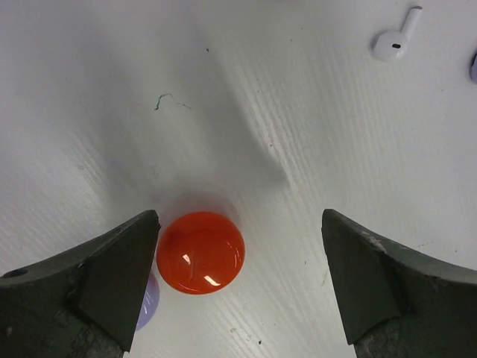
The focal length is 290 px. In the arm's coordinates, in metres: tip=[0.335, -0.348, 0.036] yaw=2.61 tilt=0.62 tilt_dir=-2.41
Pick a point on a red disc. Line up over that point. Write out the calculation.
Red disc: at (201, 249)
Spot straight below the gripper: (231, 201)
Offset right in the picture ≈ -0.019 m
Offset up in the picture ≈ -0.017 m
Picture right, in the arm's axes = (cos(yaw), sin(yaw)) = (cos(2.61), sin(2.61)) = (-0.862, 0.507)
Picture up, in the arm's axes = (-sin(yaw), cos(yaw)) = (-0.507, -0.862)
Move = offset right · picture right + offset up · picture up = -0.019 · (-0.862, 0.507) + (-0.017) · (-0.507, -0.862) = (0.025, 0.005) m
Target = tip + move = (0.335, -0.348) + (0.025, 0.005) = (0.360, -0.343) m
Distance to move = √(0.025² + 0.005²) = 0.025 m
Lined up already (within 0.02 m)? 0.025 ≥ 0.02, so no
